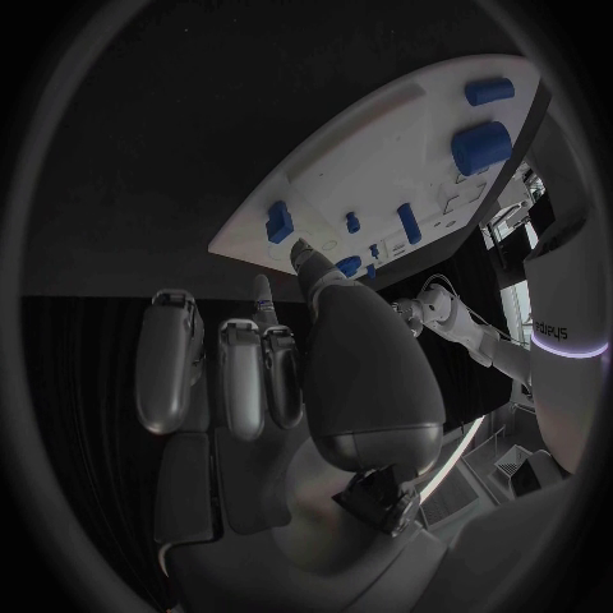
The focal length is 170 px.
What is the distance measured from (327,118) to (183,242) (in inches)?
6.28

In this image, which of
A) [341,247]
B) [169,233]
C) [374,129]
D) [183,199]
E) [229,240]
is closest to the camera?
[374,129]

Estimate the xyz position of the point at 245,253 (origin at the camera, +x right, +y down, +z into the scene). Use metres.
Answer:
(-0.069, -0.051, 0.197)

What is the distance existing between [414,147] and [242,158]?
0.432ft

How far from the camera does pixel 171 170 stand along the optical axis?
0.274 ft

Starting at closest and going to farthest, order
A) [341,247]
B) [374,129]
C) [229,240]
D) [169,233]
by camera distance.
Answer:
[374,129] → [169,233] → [229,240] → [341,247]

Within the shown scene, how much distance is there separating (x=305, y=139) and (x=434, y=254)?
23.80 inches

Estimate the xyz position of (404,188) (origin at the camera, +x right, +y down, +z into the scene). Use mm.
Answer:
(102, -95, 139)

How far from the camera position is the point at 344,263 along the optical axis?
1.003ft

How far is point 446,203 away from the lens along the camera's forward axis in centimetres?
16.2

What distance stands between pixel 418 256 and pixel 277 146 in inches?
20.14

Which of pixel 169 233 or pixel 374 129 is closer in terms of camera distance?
pixel 374 129

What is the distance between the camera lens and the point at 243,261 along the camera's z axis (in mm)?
219

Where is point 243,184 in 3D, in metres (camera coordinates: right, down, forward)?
(-0.048, -0.079, 0.120)

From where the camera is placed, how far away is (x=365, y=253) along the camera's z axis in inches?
12.24

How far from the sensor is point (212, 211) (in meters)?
0.131

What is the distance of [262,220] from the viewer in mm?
156

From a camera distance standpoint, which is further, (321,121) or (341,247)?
(341,247)

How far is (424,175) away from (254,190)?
18.2 centimetres

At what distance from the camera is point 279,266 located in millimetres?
257

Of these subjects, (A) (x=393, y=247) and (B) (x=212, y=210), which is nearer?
(B) (x=212, y=210)

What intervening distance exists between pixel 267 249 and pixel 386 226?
0.156 metres

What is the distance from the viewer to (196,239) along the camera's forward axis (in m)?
0.152
